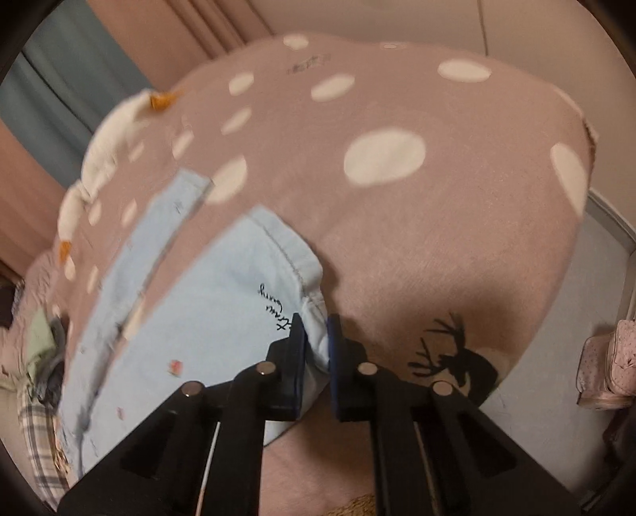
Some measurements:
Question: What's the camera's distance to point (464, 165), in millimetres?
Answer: 148 mm.

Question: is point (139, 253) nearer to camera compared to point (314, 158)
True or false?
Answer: False.

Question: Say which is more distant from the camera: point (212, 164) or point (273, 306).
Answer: Point (212, 164).

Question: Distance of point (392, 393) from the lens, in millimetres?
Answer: 67 mm.

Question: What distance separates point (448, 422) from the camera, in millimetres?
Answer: 51 mm.

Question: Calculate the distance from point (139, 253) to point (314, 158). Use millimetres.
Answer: 273 mm.

